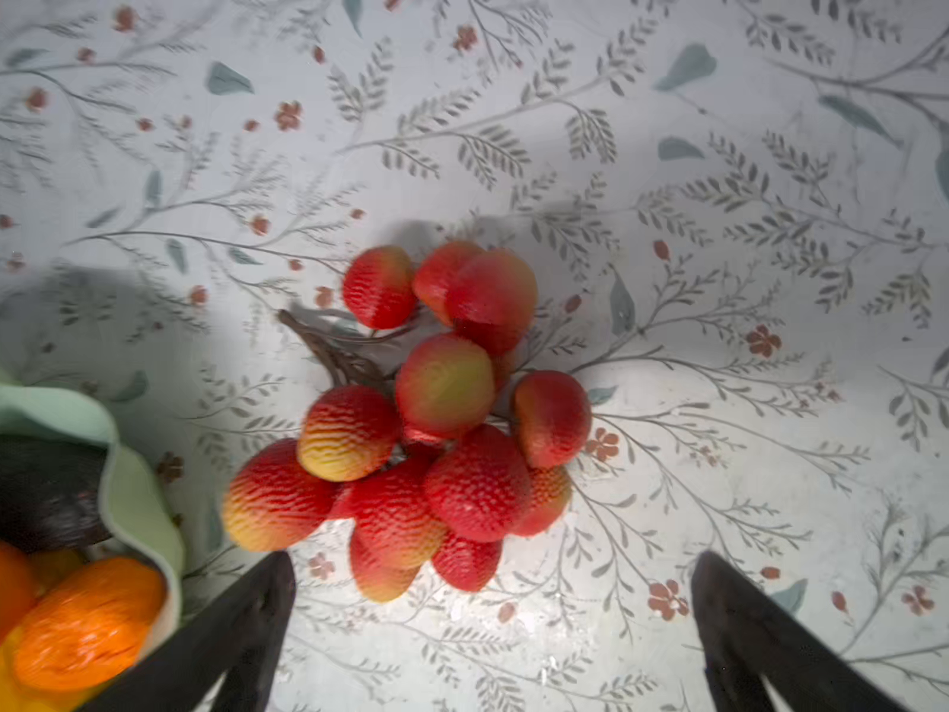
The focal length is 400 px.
If the dark avocado were dragged vertically to the bottom of the photo, would the bottom-left quarter contain it?
A: no
B: yes
Answer:
B
Which side of the frame should the arm head for if it wants to touch the dark avocado: left or right?
A: right
B: left
Answer:
B
Suppose the planner mirrors the frame horizontally. Which side, right or left, holds the small orange at <85, 629>?
A: right
B: left
Answer:
A
Going to the red-green strawberry-like fruit at <275, 502> and then back again, does the gripper move rightward first, in the camera's view?
A: yes
B: no
Answer:
B
